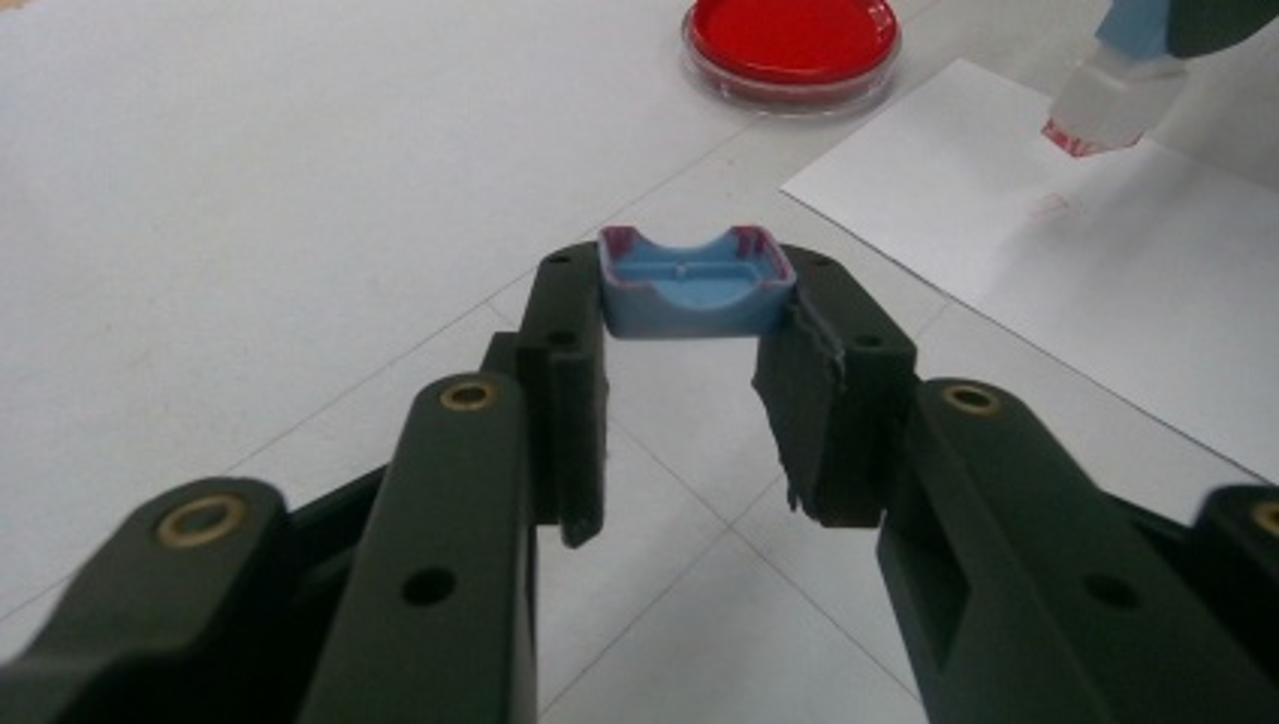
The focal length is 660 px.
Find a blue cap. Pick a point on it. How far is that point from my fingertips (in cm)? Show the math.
Where the fingertips would meet: at (668, 333), depth ≈ 10.8 cm
Blue cap: at (695, 282), depth ≈ 8.3 cm
Forward = object depth - fingertip depth = 8.3 - 10.8 = -2.5 cm
Right of the fingertips ≈ 0.2 cm
Down from the fingertips ≈ -0.6 cm
Total distance = sqrt(forward^2 + right^2 + down^2) = sqrt((-2.5)^2 + 0.2^2 + (-0.6)^2) = 2.6 cm
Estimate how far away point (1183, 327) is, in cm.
17.3
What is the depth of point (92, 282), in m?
0.194
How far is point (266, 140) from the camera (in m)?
0.232
